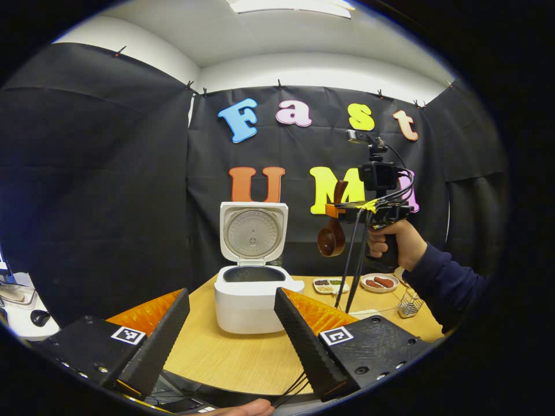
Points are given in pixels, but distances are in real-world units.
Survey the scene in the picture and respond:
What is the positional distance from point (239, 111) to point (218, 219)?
77.1 centimetres

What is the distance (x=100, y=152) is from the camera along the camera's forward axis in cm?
43.2

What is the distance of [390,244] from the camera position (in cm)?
25.9

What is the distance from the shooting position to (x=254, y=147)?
99.3 centimetres

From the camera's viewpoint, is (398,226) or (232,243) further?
(232,243)

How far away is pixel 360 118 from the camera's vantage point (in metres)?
0.97

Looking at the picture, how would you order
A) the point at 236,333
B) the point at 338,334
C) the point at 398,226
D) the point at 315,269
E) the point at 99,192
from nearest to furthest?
the point at 338,334 → the point at 398,226 → the point at 236,333 → the point at 99,192 → the point at 315,269

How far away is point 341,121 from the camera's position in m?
0.98

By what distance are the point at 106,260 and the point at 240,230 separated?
57.0 cm

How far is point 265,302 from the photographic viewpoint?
14.27 inches

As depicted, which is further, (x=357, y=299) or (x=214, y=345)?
(x=357, y=299)

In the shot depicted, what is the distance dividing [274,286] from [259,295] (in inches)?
1.95

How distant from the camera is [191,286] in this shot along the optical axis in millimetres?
913

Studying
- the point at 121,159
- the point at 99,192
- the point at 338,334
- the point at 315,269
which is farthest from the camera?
the point at 315,269

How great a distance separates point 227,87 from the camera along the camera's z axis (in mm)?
1017

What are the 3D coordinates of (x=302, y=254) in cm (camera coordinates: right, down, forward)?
(14.1, 27.8, 95.4)

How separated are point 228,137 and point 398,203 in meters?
0.99

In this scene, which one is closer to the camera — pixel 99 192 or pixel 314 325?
pixel 314 325

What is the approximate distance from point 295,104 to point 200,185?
824 mm

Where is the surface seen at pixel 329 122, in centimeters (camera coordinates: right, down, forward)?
(34.1, -58.4, 98.8)

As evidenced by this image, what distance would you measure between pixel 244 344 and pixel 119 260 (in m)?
0.62

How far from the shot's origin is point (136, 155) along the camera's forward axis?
0.61 m

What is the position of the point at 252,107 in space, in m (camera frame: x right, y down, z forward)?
(-0.124, -0.714, 0.995)
